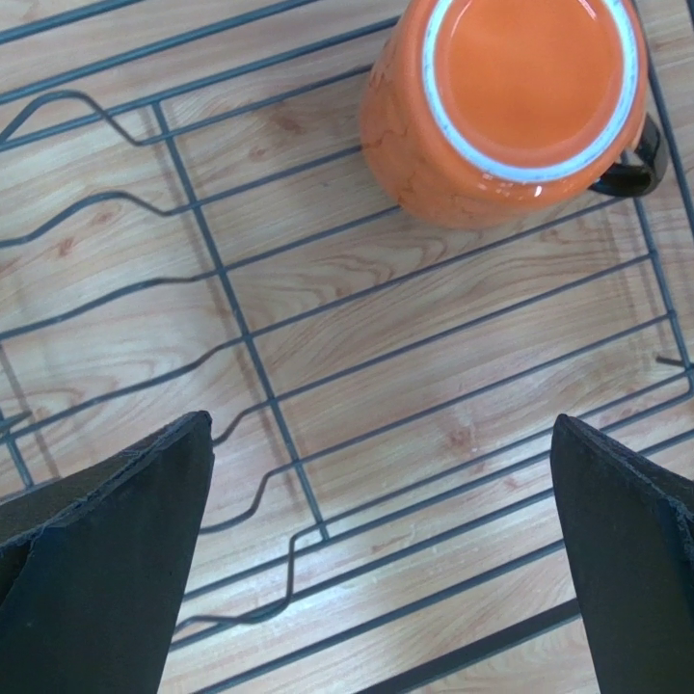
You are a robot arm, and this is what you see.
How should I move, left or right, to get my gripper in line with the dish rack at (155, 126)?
left
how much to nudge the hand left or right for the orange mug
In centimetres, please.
3.7 centimetres right
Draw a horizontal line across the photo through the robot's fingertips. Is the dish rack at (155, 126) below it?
no
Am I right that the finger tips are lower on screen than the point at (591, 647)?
no
